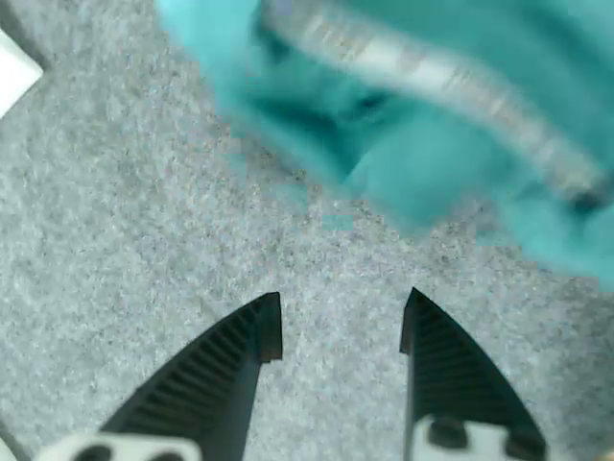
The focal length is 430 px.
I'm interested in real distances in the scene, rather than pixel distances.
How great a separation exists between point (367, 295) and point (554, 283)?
2.70 inches

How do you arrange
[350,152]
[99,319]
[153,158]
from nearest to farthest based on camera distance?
[350,152] < [153,158] < [99,319]

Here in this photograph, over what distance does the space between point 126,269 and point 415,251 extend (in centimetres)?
12.2

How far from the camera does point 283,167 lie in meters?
0.164

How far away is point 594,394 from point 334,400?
0.338 feet

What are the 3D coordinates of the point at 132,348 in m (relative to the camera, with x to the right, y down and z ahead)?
(-0.079, 0.053, 0.199)

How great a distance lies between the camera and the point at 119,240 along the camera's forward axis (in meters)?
0.183

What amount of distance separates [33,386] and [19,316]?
3.9 cm

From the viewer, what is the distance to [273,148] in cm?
16.2

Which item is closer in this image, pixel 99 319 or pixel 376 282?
pixel 376 282

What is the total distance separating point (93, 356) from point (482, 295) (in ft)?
0.572

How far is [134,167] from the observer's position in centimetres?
17.3

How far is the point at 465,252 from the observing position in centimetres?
16.2

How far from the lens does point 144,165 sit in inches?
6.76

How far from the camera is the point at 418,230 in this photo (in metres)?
0.163

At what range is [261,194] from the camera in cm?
16.8

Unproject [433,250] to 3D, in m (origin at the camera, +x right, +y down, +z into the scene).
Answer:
(0.048, 0.007, 0.164)

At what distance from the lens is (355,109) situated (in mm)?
146

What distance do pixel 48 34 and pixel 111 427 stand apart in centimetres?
15.1

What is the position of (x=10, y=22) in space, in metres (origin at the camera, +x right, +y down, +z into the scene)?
(-0.112, -0.080, 0.164)

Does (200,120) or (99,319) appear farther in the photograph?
(99,319)

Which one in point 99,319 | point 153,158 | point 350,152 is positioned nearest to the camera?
point 350,152
